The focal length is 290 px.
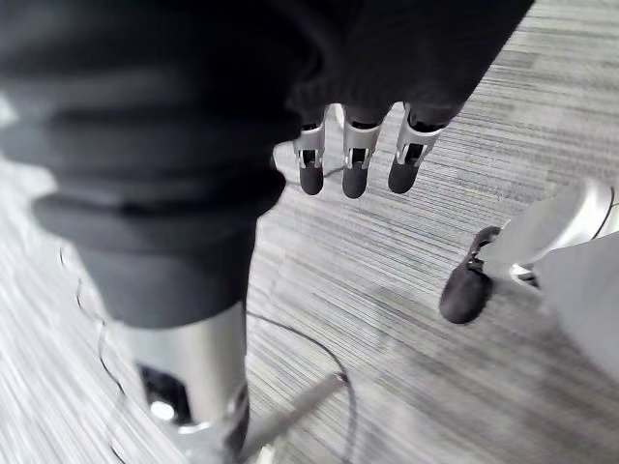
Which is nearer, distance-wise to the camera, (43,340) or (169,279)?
(169,279)

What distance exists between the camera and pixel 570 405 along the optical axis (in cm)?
44.7

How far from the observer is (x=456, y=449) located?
1.621 ft

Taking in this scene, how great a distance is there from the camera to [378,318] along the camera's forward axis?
1.926 ft

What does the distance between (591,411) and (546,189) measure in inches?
14.22

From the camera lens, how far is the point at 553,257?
0.249 m

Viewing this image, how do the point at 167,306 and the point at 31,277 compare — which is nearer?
the point at 167,306

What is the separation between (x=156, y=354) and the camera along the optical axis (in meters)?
0.067

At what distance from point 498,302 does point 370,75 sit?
0.568m

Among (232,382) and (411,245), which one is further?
(411,245)

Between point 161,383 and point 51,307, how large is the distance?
1327mm

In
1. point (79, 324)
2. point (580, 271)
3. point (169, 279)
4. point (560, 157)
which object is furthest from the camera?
point (79, 324)

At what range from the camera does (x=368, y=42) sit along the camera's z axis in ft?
0.213

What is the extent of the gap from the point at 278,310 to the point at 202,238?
64.8cm

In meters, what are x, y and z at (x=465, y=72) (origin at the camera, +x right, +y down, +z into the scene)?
(0.044, -0.046, 0.078)

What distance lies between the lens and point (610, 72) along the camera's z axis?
0.511 m

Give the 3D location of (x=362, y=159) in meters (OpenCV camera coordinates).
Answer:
(0.035, -0.049, 0.169)

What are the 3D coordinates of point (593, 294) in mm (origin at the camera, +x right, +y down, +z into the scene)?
(205, 36, 203)

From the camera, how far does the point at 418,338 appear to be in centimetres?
55.2

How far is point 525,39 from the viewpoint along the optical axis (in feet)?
1.912

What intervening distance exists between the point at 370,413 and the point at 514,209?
18.25 inches

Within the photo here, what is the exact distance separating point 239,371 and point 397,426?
580mm

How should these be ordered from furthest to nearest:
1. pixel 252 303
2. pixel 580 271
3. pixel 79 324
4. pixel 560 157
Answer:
pixel 79 324
pixel 252 303
pixel 560 157
pixel 580 271
